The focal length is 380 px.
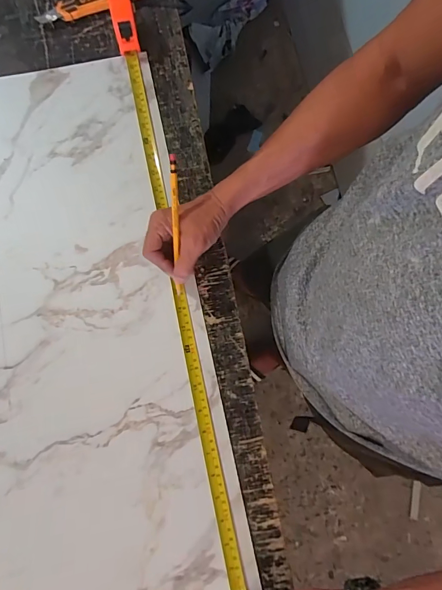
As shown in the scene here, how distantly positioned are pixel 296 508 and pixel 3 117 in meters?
1.357

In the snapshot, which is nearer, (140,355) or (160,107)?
(140,355)

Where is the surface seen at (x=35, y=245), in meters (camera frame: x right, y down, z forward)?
(-0.262, -0.071, 0.509)

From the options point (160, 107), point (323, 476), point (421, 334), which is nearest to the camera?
point (421, 334)

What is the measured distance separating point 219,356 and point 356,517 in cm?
113.8

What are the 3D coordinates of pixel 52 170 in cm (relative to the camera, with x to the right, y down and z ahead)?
(-24.7, -18.2, 52.3)

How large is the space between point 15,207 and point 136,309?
0.759 ft

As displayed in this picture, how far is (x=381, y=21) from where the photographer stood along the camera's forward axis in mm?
1277

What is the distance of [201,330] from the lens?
20.00 inches

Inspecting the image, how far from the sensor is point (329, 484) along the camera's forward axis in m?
1.328

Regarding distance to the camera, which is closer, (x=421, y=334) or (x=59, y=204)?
(x=421, y=334)

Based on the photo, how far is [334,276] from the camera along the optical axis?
0.375m

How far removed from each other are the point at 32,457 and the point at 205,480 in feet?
0.713

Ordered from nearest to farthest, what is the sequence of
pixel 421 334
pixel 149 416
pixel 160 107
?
pixel 421 334 < pixel 149 416 < pixel 160 107

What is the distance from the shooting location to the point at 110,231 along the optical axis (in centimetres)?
52.1

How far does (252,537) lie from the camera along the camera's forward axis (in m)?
0.478

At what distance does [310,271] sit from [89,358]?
0.991ft

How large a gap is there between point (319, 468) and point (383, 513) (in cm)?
24.7

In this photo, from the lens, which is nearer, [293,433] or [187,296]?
[187,296]

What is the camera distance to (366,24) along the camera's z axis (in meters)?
1.317

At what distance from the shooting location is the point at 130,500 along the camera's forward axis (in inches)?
18.47

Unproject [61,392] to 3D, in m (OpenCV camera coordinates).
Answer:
(-0.207, 0.124, 0.484)

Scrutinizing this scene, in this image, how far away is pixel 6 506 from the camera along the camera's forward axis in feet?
1.503
